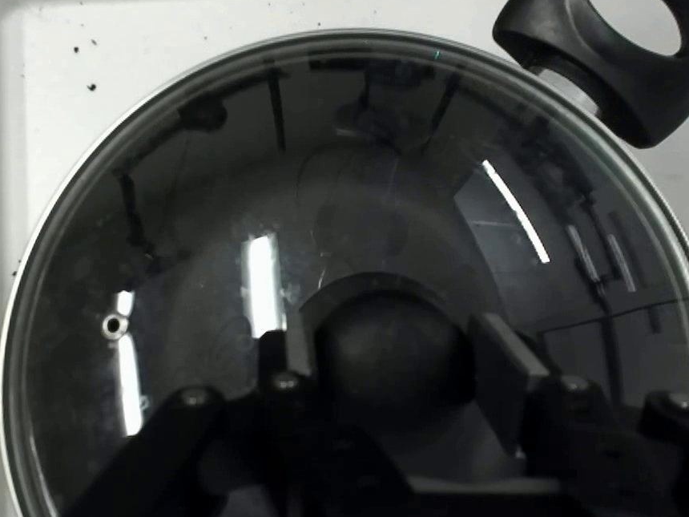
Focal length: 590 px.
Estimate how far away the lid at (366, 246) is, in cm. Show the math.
Actual span ~ 22.4 cm
Edges: (8, 318), (653, 189)
Span in the image = sqrt((653 - 8)**2 + (318 - 189)**2) = 658 px
Depth = focal length * actual span / span in the image = 590 * 22.4 / 658 = 20.1 cm
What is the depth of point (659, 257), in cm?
19.9
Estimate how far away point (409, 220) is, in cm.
21.7
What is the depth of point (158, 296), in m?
0.215
